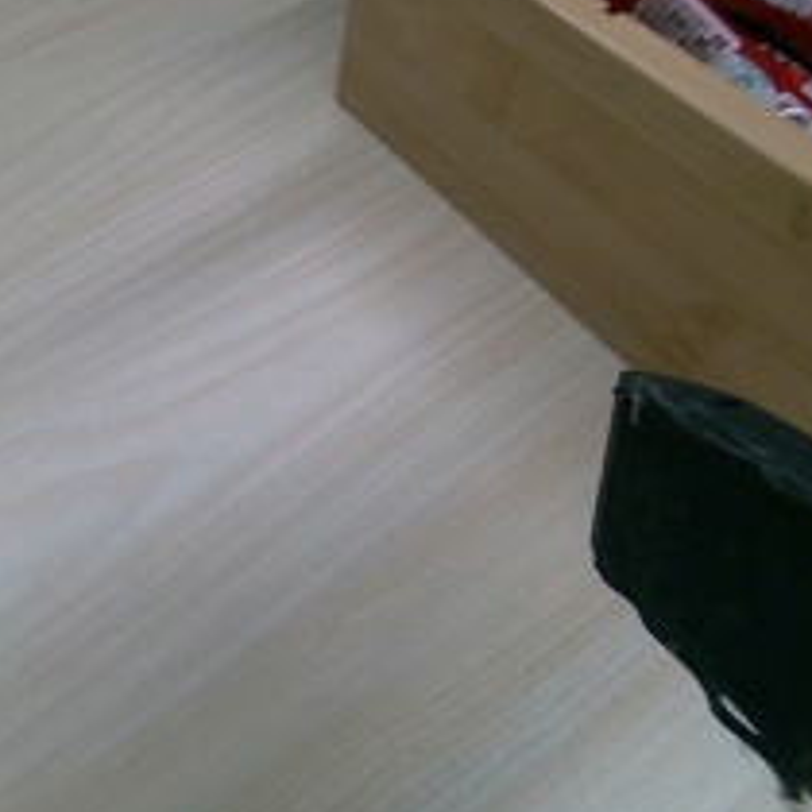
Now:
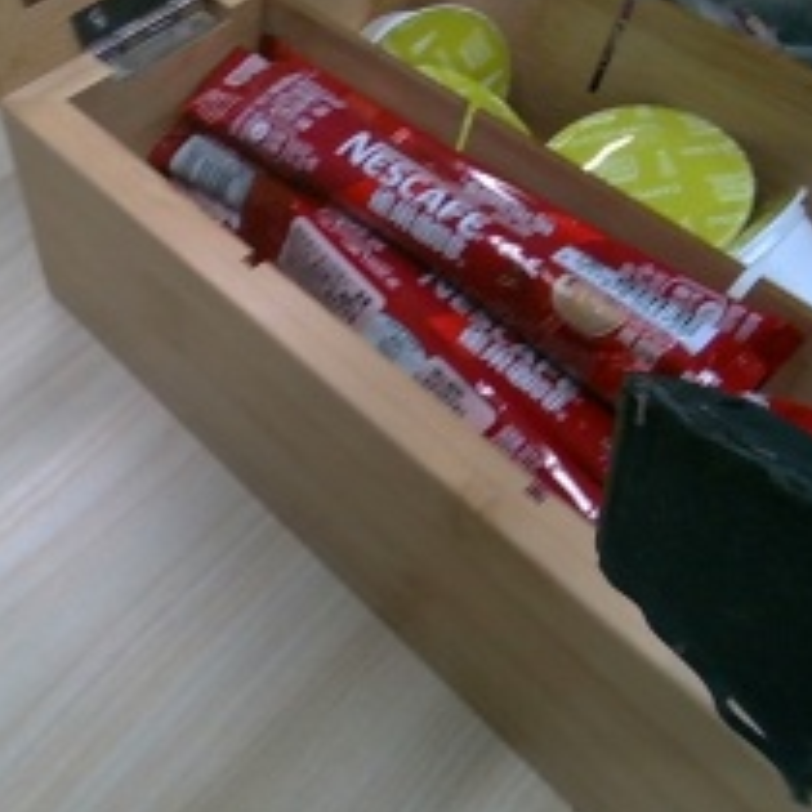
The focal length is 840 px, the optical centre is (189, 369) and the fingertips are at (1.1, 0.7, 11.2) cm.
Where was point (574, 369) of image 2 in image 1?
out of view
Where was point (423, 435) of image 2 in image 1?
[780, 143]
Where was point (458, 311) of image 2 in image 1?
[797, 72]
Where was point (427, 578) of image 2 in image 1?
[734, 304]
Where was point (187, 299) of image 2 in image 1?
[533, 52]
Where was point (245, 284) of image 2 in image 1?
[605, 27]
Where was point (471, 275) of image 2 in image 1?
out of view
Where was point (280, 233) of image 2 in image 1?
out of view
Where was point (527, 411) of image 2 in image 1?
out of view
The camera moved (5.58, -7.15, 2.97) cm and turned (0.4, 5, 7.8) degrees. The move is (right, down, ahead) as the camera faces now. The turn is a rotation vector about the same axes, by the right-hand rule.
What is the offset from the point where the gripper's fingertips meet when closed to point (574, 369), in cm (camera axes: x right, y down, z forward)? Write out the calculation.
In image 1: out of view, so can't triangulate
Depth ≈ 15.8 cm
Right of the camera = (x − centre x) × depth ÷ focal length = (574 − 189) × 15.8 ÷ 840 = 7.2 cm
Down from the camera = (y − centre y) × depth ÷ focal length = (369 − 369) × 15.8 ÷ 840 = 0.0 cm
From the fingertips = (right, down, depth) − fingertips = (7.2, 0.0, 15.8) − (1.1, 0.7, 11.2) = (6.1, -0.7, 4.6) cm
Would the fingertips close on that exact spot? no
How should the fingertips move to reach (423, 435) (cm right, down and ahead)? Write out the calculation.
In image 1: (780, 143)
Lens distortion: small
Corrected for the turn = (780, 143) rotated by (-0.4, -5, -7.8) degrees = (643, 92)
Parallax in y = 92 − 435 = -343 px
Pixels from centre = 92 − 369 = -277 px
Depth = (focal length × move down − pixels from centre × move ahead) ÷ parallax = (840 × (-7.15) − (-277) × 2.97) ÷ (-343) = (-6006 − (-822.69)) ÷ (-343) = -5183.31 ÷ (-343) = 15.1 cm
Right of the camera = (x − centre x) × depth ÷ focal length = (423 − 189) × 15.1 ÷ 840 = 4.2 cm
Down from the camera = (y − centre y) × depth ÷ focal length = (435 − 369) × 15.1 ÷ 840 = 1.2 cm
From the fingertips = (right, down, depth) − fingertips = (4.2, 1.2, 15.1) − (1.1, 0.7, 11.2) = (3.1, 0.5, 3.9) cm
Would the fingertips close on that exact spot? no
